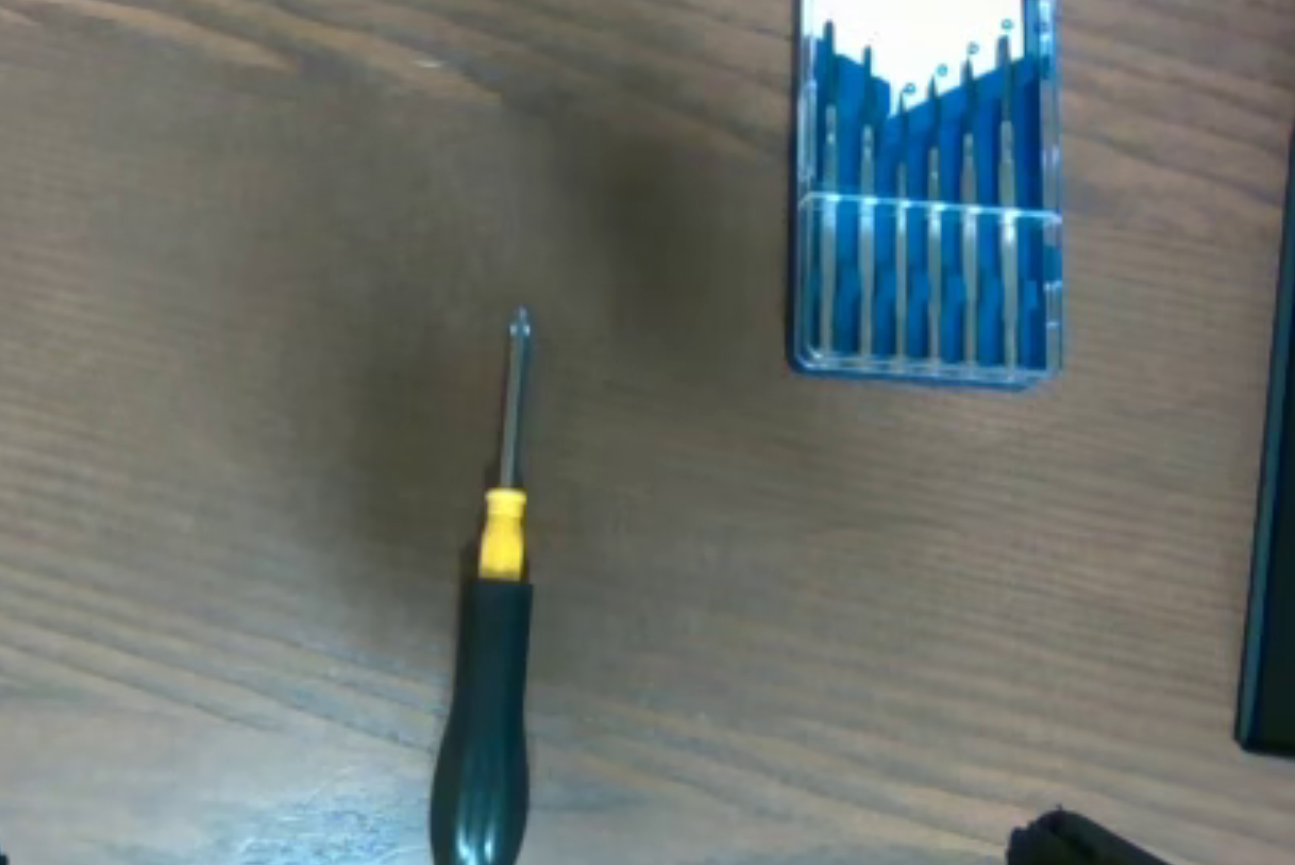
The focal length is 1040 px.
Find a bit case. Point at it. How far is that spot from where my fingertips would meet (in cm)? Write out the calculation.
Where the fingertips would meet: at (497, 864), depth: about 9.5 cm
Bit case: at (929, 298), depth: about 28.0 cm
Forward = object depth - fingertip depth = 28.0 - 9.5 = 18.5 cm
Right of the fingertips: about 11.5 cm
Down from the fingertips: about -8.7 cm
Distance = sqrt(forward^2 + right^2 + down^2) = sqrt(18.5^2 + 11.5^2 + (-8.7)^2) = 23.5 cm
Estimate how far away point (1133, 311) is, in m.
0.290
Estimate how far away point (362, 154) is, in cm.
29.2
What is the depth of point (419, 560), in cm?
27.4
